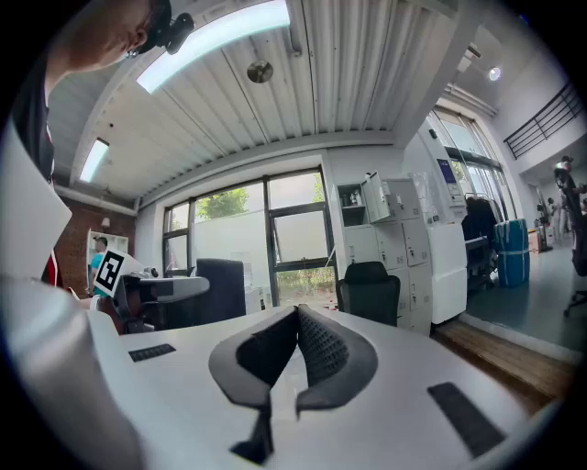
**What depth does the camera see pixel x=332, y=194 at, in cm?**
153cm

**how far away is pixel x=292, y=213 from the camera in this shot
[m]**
2.17m

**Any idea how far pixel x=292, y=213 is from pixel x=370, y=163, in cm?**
142cm

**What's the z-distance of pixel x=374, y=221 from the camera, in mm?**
1183mm

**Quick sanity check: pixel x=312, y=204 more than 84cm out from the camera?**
yep

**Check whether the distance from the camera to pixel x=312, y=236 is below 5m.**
yep

